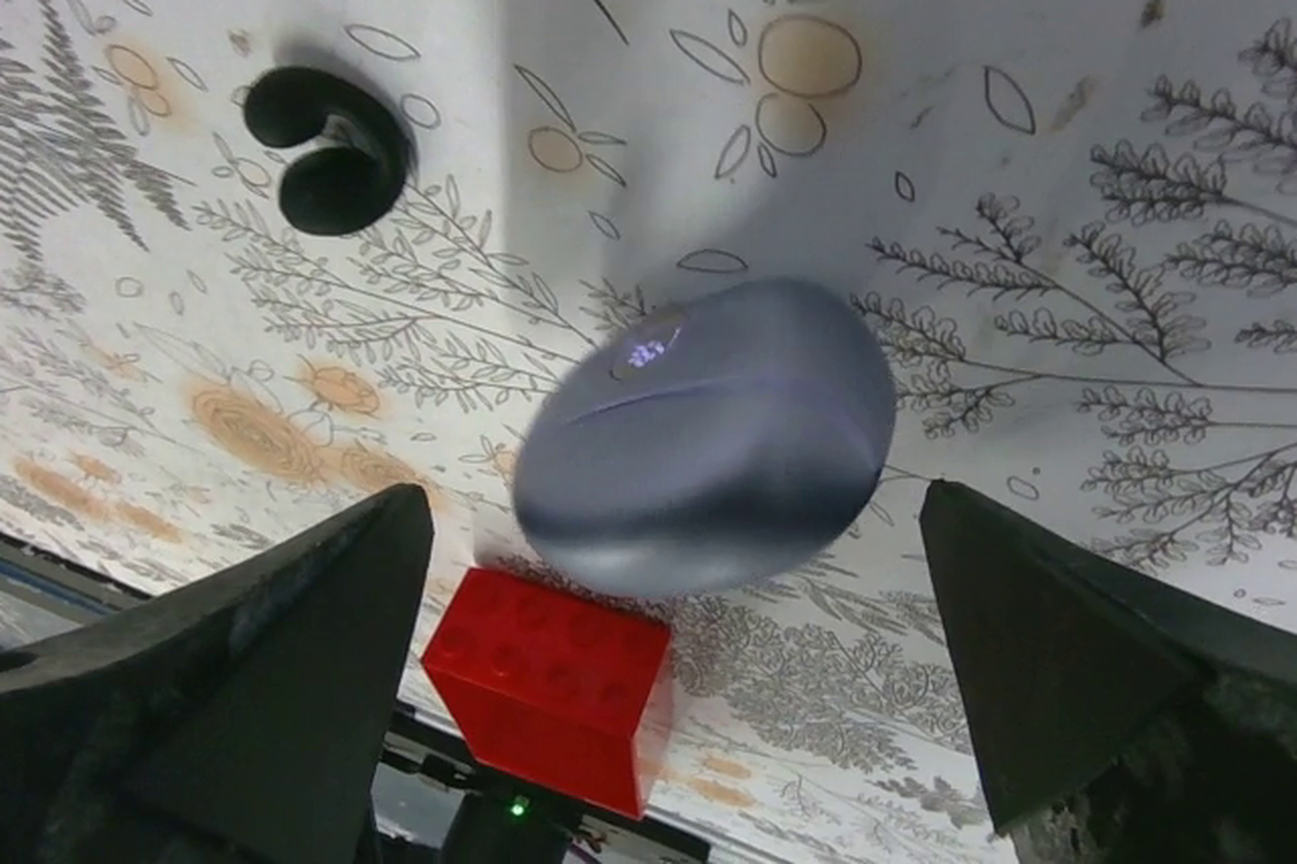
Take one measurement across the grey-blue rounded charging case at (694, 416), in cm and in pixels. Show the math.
True size ≈ 4.2 cm
Edge pixels: (662, 311), (746, 583)
Size in pixels = √((746 - 662)² + (583 - 311)²) = 285 px
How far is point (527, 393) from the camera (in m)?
0.18
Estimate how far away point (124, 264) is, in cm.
19.8
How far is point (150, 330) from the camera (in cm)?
21.9
